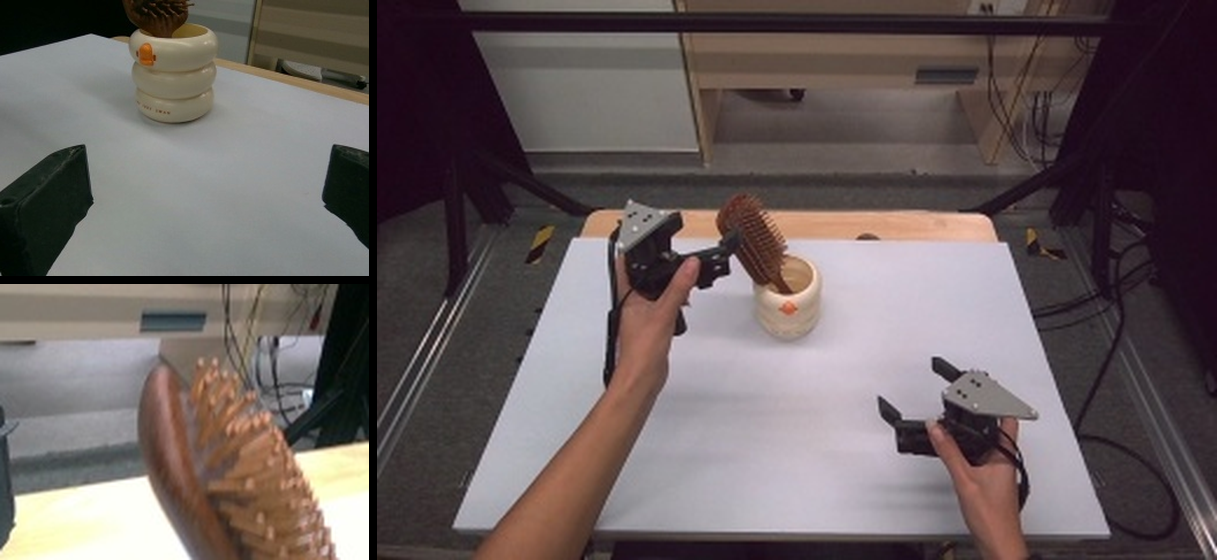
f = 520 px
**Question:** depth of the point at (109, 419)
Answer in a sentence.
**Answer:** The distance between the lens and the point at (109, 419) is 5.7 feet.

**Question:** Could you check which is nearer to the camera, the point at (368, 393) or the brush near (244, 523)? Answer in a sentence.
**Answer:** The point at (368, 393) and the brush near (244, 523) differ in depth, and the closer of them is the brush near (244, 523).

**Question:** When you look at this photo, can you tell me which of the two, the point at (121, 320) or the point at (31, 367), is positioned farther away from the camera that took it? Answer in a sentence.
**Answer:** Of the point at (121, 320) and the point at (31, 367), the one sitting further away is the point at (31, 367).

**Question:** Of the point at (228, 306) and the point at (275, 523), is the latter farther from the camera?
**Answer:** Nope.

